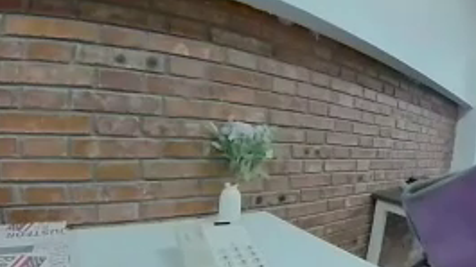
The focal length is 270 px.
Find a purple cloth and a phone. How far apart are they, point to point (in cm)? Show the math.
Purple cloth: at (444, 210), depth: about 21.4 cm
Phone: at (225, 264), depth: about 48.1 cm
Offset in the image plane: about 26.8 cm
Depth offset = 48.1 - 21.4 = 26.7 cm
Distance = sqrt(offset in the image plane^2 + depth offset^2) = sqrt(26.8^2 + 26.7^2) = 37.8 cm
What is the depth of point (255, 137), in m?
0.773
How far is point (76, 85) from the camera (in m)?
0.587
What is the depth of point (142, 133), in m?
0.702
